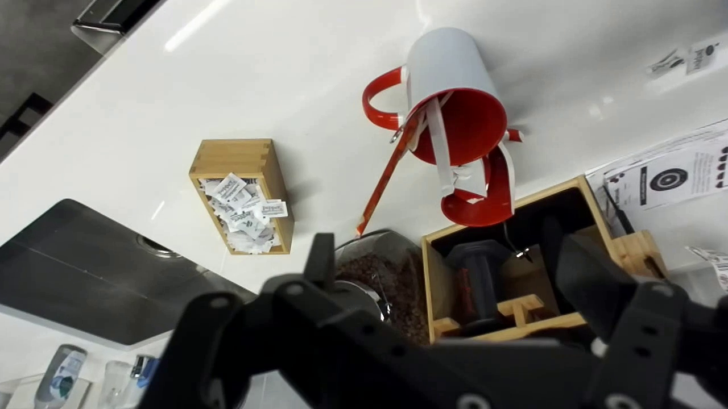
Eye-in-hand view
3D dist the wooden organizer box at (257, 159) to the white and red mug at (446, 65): 25 cm
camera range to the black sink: 86 cm
